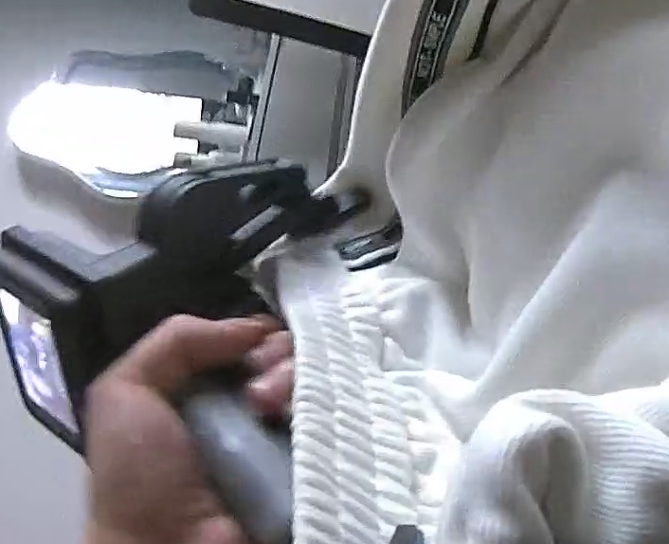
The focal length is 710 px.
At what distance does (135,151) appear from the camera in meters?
1.559

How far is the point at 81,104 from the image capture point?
1.601 meters

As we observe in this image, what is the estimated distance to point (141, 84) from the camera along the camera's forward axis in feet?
5.465

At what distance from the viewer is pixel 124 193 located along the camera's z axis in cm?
149.2

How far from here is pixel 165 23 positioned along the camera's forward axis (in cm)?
177.3

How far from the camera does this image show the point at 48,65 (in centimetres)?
167.4

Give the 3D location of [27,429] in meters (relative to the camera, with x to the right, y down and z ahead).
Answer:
(-0.652, 0.297, 1.347)

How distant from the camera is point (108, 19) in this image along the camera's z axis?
1760 millimetres

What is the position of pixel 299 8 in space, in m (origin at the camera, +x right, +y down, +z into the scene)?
(-0.068, -0.419, 1.068)

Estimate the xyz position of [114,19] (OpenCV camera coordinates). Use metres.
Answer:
(-0.611, -0.687, 1.761)

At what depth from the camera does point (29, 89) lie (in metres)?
1.640

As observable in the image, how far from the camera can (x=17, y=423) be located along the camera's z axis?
134.9 centimetres
